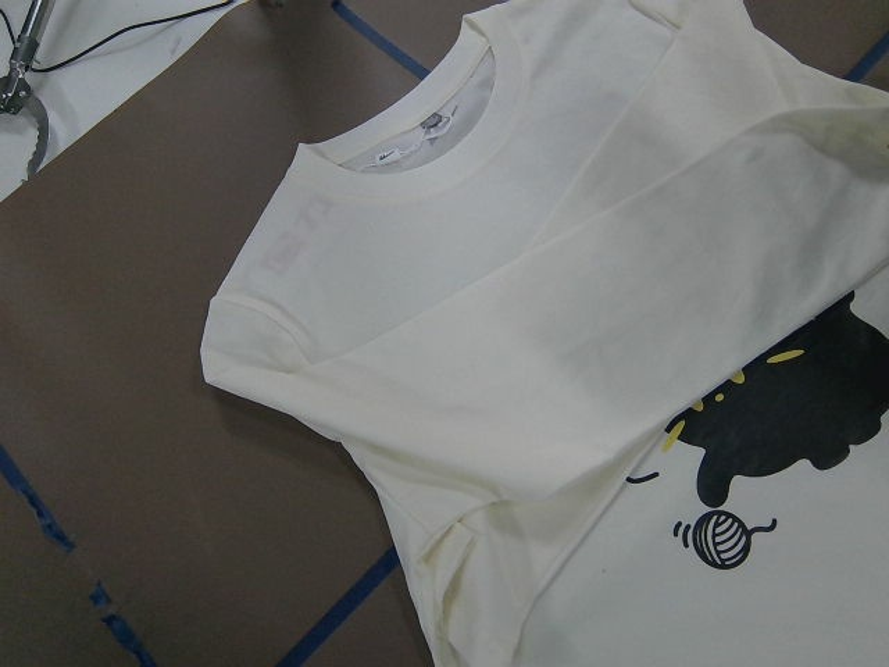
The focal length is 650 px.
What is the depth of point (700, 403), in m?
0.387
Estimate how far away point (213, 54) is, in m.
0.520
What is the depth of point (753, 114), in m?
0.445
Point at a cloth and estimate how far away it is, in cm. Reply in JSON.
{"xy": [492, 302], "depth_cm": 42.1}
